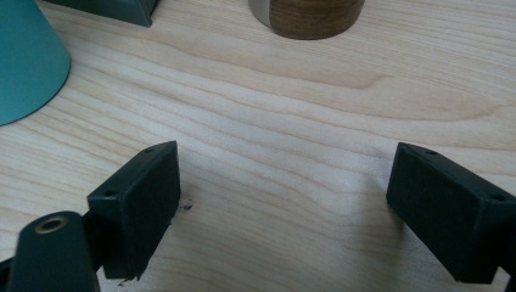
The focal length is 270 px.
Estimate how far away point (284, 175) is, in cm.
10.7
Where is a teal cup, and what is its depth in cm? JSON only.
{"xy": [24, 62], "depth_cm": 10.8}
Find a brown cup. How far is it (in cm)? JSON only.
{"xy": [313, 16], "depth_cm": 12.7}
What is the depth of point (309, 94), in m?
0.125
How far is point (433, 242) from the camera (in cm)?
7.0
